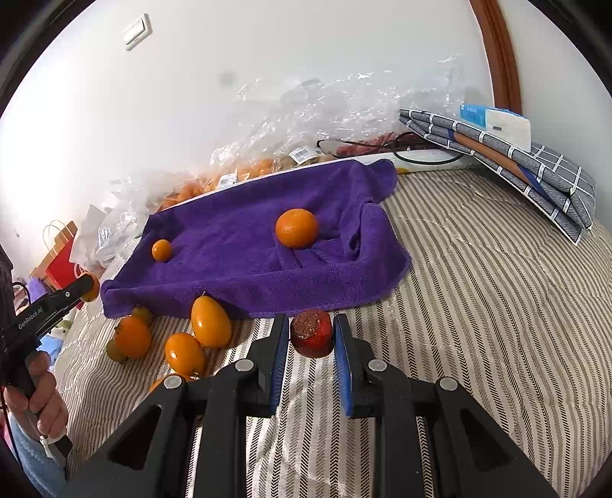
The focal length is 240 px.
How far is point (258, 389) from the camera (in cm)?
6.7
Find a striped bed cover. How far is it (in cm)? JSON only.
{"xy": [477, 287], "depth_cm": 14.6}
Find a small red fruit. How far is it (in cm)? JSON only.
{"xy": [312, 333], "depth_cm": 10.5}
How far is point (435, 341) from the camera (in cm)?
12.9
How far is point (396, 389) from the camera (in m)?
0.062
